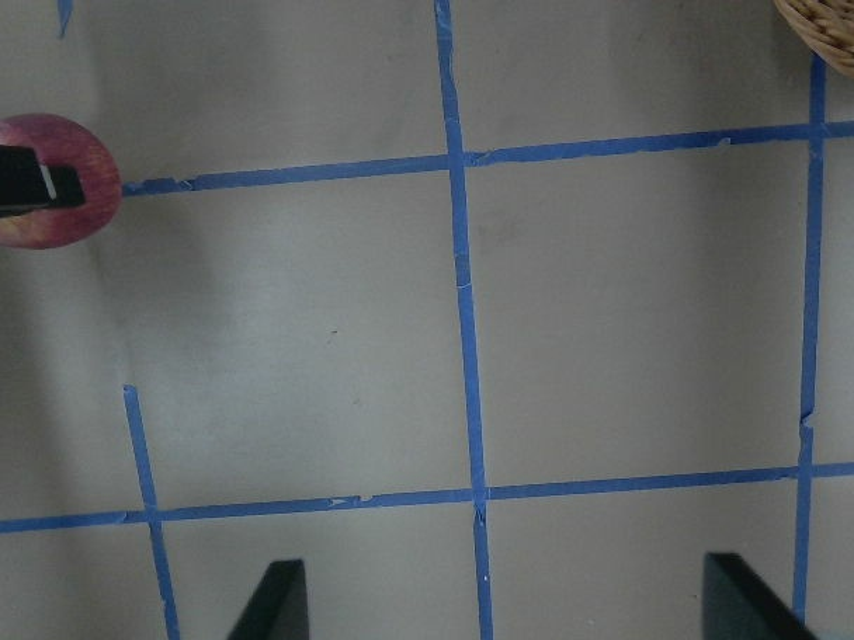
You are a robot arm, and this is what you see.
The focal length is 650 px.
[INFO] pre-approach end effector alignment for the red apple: 23.7 centimetres left, 14.4 centimetres up
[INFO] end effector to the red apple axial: 22.9 centimetres
